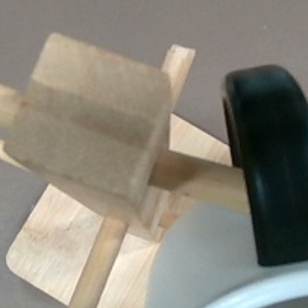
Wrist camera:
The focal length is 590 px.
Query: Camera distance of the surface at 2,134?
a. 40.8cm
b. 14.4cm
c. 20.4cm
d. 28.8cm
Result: a
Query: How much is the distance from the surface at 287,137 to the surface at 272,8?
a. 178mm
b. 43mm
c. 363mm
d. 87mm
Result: c
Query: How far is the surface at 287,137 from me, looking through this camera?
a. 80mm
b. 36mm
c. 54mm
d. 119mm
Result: d
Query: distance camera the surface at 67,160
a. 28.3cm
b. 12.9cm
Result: b
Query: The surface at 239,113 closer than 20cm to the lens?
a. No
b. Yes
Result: b
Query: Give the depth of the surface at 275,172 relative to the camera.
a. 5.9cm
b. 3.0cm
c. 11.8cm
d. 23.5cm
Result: c
